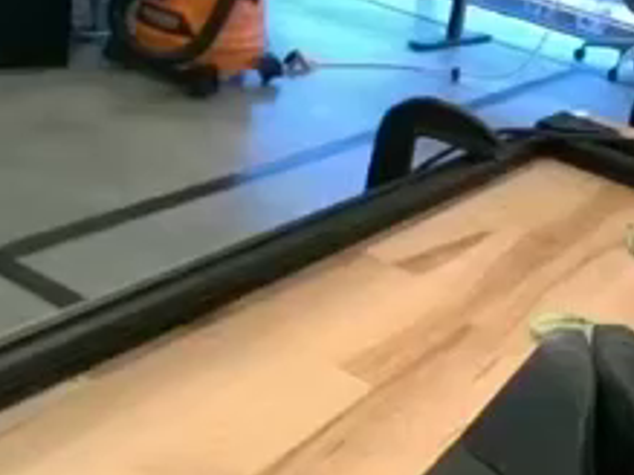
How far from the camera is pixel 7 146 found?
107.33 inches

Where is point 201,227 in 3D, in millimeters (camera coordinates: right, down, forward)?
(-269, -27, 2412)

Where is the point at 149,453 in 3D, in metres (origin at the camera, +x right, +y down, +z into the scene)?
(-0.061, 0.082, 0.381)

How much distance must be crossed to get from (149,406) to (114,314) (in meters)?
0.05

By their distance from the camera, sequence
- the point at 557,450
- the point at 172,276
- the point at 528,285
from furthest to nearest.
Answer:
the point at 528,285, the point at 172,276, the point at 557,450

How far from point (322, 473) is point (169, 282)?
13.5cm

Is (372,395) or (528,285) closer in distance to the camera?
(372,395)

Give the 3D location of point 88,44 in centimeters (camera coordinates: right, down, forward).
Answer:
(-82.3, -71.9, 370.3)

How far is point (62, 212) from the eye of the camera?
2406mm

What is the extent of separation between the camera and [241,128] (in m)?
3.12

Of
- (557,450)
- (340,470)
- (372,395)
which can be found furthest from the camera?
(372,395)

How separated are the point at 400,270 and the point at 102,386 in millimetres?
194

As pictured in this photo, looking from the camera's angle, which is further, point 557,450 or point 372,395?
point 372,395

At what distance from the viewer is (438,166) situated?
674mm

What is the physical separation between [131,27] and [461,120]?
2923 millimetres

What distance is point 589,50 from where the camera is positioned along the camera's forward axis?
4.19 meters

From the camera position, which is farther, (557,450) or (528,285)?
(528,285)

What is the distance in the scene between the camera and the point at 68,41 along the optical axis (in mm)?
3462

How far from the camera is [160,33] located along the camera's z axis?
11.292 ft

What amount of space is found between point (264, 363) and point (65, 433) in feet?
0.31

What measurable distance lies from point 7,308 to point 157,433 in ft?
5.47

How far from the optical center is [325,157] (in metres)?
2.98

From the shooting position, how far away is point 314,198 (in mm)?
2676
